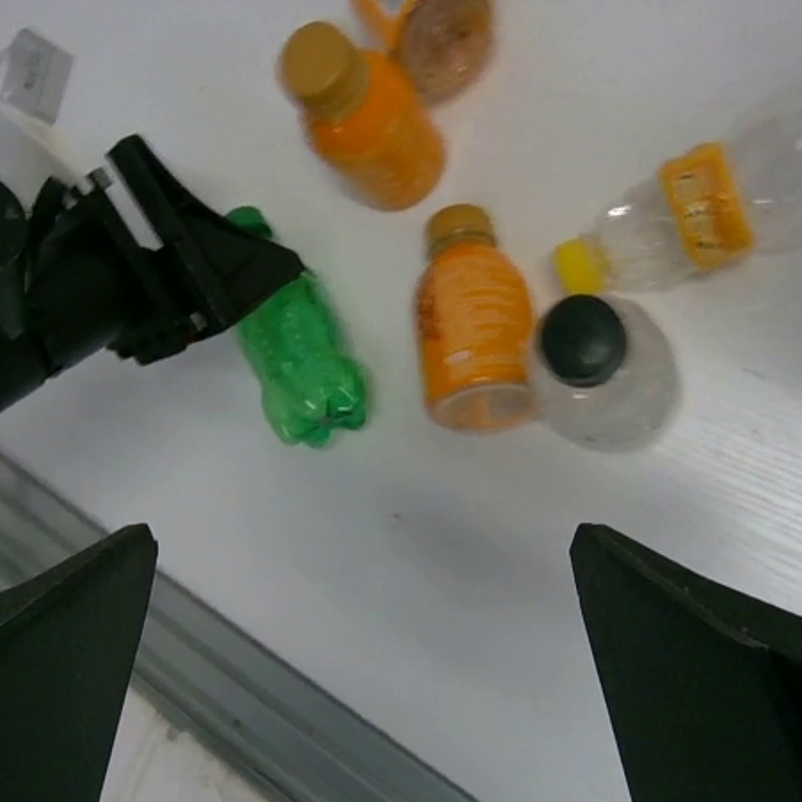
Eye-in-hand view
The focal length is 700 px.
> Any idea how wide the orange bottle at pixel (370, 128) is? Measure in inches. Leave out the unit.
2.3
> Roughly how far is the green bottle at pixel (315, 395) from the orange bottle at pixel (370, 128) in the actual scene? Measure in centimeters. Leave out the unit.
14.8
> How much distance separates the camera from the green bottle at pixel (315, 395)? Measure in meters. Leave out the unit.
0.408
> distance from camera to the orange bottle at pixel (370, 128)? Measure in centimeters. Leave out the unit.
36.3
